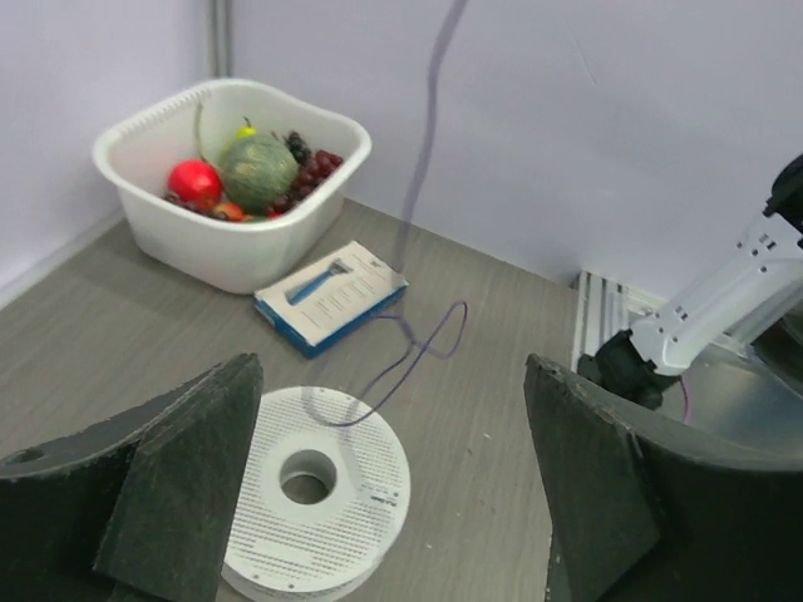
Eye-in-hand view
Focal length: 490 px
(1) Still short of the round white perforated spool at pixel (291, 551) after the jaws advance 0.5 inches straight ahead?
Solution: Yes
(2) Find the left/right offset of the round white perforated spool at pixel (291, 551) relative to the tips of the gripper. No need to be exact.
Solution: 4 inches left
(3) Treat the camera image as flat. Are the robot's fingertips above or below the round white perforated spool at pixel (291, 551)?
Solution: Above
